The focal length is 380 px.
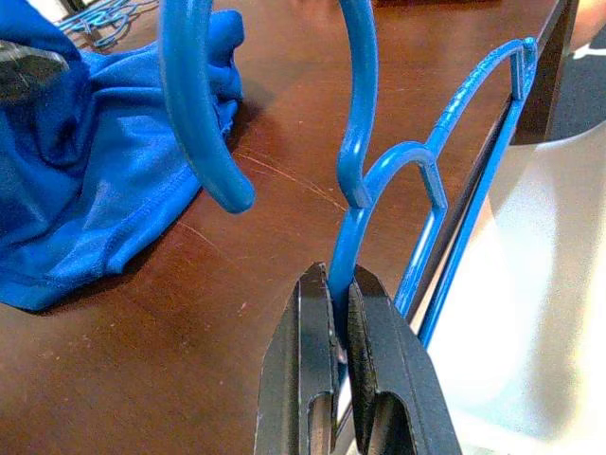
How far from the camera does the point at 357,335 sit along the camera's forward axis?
0.08 metres

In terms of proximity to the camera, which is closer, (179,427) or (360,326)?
(360,326)

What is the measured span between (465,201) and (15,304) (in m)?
0.26

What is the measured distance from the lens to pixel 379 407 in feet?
0.22

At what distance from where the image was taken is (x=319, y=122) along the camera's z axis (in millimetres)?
273

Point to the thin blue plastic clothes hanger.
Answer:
[430,180]

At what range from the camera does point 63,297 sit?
0.771ft

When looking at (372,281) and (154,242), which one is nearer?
(372,281)

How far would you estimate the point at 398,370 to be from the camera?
0.07 metres

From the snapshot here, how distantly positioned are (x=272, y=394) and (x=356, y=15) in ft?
0.24

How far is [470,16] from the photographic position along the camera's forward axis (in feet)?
1.02

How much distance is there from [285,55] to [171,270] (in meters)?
0.25

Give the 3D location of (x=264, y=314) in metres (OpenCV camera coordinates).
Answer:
(-0.018, 0.043, 0.181)

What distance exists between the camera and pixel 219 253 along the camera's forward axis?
21.7 cm

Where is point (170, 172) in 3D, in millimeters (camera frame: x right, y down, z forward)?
(-87, -33, 253)

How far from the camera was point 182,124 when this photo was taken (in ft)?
0.20

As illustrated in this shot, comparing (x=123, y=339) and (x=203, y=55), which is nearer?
(x=203, y=55)

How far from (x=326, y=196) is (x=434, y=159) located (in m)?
0.10
